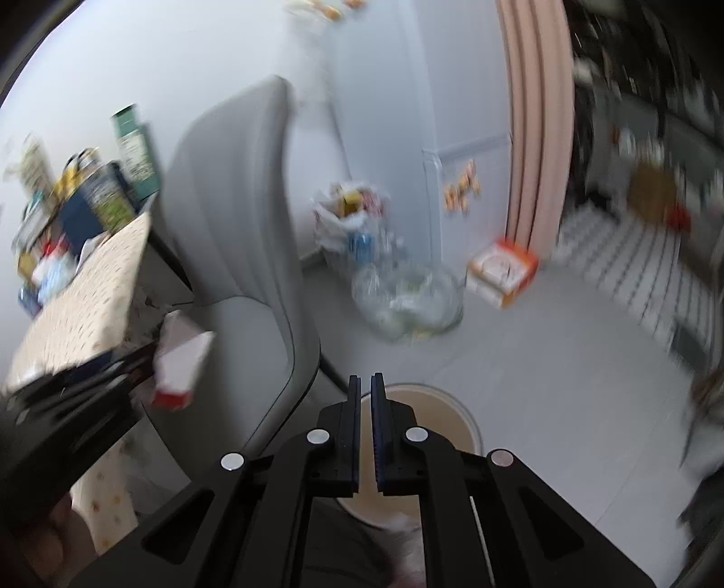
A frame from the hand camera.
The spot at pixel (393, 123) and the spot at pixel (452, 372): which is further from the camera?
The spot at pixel (452, 372).
The spot at pixel (417, 146) and the spot at pixel (424, 448): which is further from the camera?
The spot at pixel (417, 146).
The spot at pixel (238, 311) and the spot at pixel (158, 323): which is further from the camera?
The spot at pixel (158, 323).
I'd like the distance from the camera to the spot at pixel (407, 254). A rough figure will do.
Approximately 107 cm.
Taking depth into account, what's the distance between the spot at pixel (238, 311) and the spot at pixel (424, 448)? A rough figure will do.
Approximately 63 cm.
how far is it the spot at pixel (417, 146) to the spot at pixel (452, 372)
A rough figure will do.
Approximately 71 cm.
